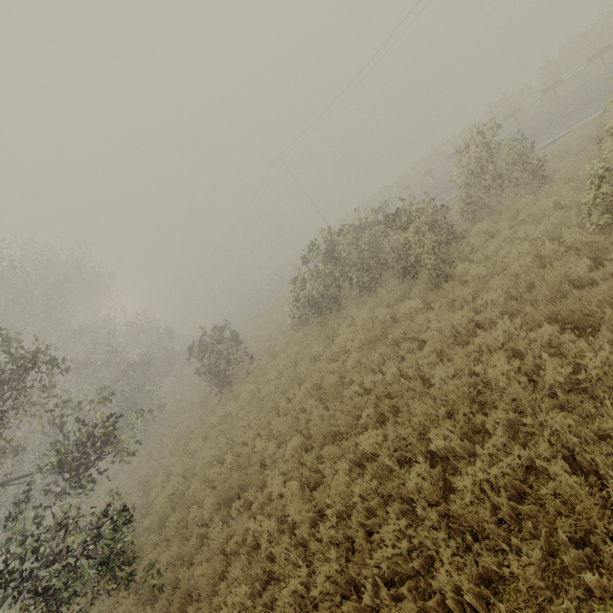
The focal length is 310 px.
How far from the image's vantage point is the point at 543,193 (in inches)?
386

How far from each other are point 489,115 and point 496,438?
1062 inches

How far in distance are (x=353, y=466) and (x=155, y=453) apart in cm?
1489

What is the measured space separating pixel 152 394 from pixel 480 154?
22.9 metres

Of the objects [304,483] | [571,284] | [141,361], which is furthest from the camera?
[141,361]

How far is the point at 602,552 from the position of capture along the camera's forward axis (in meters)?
3.27

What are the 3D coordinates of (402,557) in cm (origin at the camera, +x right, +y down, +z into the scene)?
(131, 343, 418)

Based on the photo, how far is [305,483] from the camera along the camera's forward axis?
7023mm

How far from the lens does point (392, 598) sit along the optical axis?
4105mm

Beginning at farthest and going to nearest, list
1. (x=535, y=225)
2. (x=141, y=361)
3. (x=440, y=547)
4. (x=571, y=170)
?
(x=141, y=361) → (x=571, y=170) → (x=535, y=225) → (x=440, y=547)

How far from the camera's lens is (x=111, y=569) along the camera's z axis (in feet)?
17.4

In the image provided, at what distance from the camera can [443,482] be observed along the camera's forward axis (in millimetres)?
4711

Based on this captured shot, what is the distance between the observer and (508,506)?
3955mm

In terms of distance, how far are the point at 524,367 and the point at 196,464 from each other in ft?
38.2

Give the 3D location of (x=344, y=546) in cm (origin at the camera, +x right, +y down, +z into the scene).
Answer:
(64, 404, 516)

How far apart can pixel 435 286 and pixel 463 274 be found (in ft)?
3.04

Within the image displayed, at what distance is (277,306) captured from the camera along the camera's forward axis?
89.2ft

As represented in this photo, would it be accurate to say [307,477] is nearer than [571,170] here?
Yes

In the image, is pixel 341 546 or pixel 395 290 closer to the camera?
pixel 341 546

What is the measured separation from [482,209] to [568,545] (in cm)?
1097

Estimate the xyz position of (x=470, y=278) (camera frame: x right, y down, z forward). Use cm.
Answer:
(461, -79, 861)

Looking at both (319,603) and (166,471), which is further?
(166,471)
